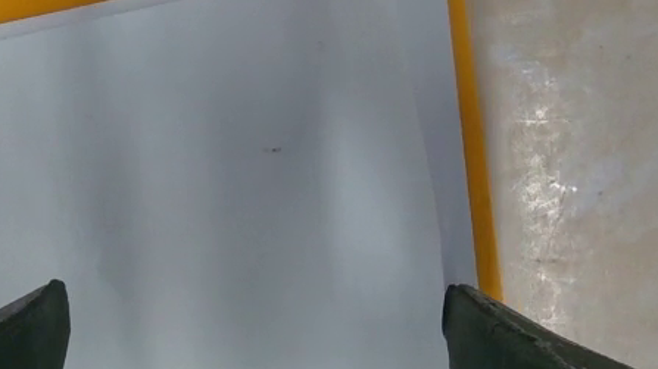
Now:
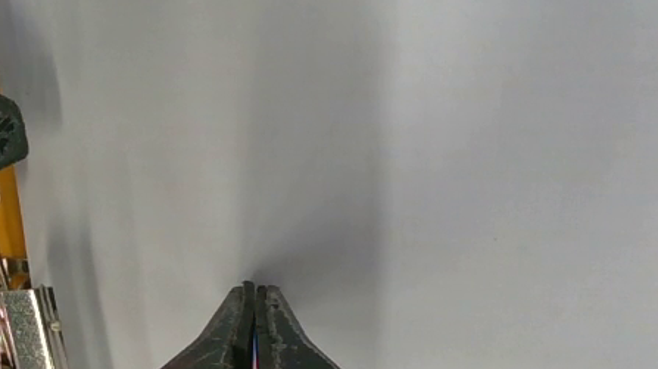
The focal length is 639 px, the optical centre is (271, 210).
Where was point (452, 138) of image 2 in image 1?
[200, 305]
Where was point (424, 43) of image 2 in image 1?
[163, 236]
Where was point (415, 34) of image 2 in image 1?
[155, 230]
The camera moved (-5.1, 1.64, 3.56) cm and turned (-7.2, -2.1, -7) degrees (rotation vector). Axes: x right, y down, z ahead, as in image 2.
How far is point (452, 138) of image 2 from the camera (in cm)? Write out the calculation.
Match in image 1: (200, 305)
Lens distortion: small
Corrected for the turn = (200, 305) rotated by (7.2, 2.1, 7) degrees = (218, 216)
Disparity in x = 218 − 452 = -234 px
Pixels from centre = 218 − 271 = -53 px
Depth = (focal length × move right − pixels from centre × move ahead) ÷ disparity = (639 × (-5.1) − (-53) × 3.56) ÷ (-234) = (-3258.9 − (-188.68)) ÷ (-234) = -3070.22 ÷ (-234) = 13.1 cm
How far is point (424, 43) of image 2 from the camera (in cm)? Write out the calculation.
Match in image 1: (163, 236)
Lens distortion: small
Corrected for the turn = (163, 236) rotated by (7.2, 2.1, 7) degrees = (189, 144)
Disparity in x = 189 − 424 = -235 px
Pixels from centre = 189 − 271 = -82 px
Depth = (focal length × move right − pixels from centre × move ahead) ÷ disparity = (639 × (-5.1) − (-82) × 3.56) ÷ (-235) = (-3258.9 − (-291.92)) ÷ (-235) = -2966.98 ÷ (-235) = 12.6 cm
